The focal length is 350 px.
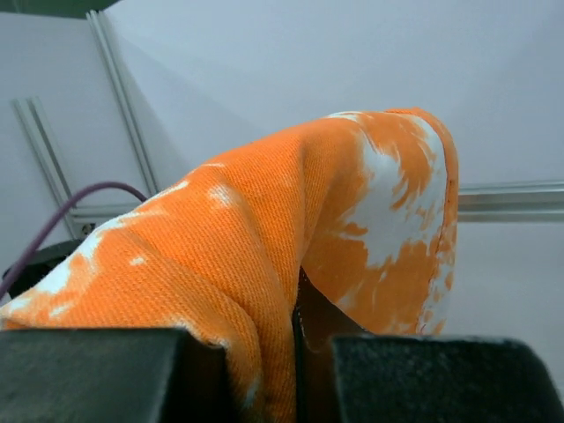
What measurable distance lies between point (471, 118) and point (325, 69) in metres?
0.253

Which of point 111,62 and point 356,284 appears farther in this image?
point 111,62

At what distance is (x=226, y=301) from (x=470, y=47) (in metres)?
0.584

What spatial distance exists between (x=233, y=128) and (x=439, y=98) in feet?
1.298

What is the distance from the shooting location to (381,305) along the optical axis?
6.81 inches

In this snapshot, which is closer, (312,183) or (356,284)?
(312,183)

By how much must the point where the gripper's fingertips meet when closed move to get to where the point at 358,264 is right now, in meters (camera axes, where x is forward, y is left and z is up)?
(0.004, -0.038, -0.002)

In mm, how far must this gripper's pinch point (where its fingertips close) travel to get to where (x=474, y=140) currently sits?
525

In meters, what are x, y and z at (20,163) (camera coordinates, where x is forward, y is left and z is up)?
(0.704, 0.539, 0.105)

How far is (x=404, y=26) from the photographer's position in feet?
1.733

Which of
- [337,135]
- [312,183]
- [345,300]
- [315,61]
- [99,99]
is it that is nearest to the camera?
[312,183]

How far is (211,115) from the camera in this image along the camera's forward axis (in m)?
0.739

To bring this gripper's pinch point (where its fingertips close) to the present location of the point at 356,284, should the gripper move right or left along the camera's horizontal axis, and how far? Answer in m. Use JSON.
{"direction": "right", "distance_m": 0.037}

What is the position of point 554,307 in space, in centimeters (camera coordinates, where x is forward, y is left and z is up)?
(60.2, -48.2, -16.4)

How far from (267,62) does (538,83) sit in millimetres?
434

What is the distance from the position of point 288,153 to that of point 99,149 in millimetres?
818

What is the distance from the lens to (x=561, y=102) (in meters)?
0.487

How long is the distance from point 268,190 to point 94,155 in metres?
0.821

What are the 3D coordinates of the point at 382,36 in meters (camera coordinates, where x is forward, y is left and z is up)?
(0.547, -0.160, 0.284)

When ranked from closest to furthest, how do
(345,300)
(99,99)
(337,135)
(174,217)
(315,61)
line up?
(174,217)
(337,135)
(345,300)
(315,61)
(99,99)

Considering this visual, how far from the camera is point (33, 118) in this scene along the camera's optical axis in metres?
0.676

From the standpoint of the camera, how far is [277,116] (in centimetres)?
67.5

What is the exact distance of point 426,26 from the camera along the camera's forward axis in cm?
51.7

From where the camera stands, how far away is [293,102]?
2.135 feet

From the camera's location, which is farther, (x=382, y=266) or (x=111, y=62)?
(x=111, y=62)

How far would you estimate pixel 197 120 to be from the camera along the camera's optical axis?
2.489ft

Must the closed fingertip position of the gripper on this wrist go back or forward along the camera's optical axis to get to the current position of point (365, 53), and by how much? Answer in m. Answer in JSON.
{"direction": "forward", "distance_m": 0.418}
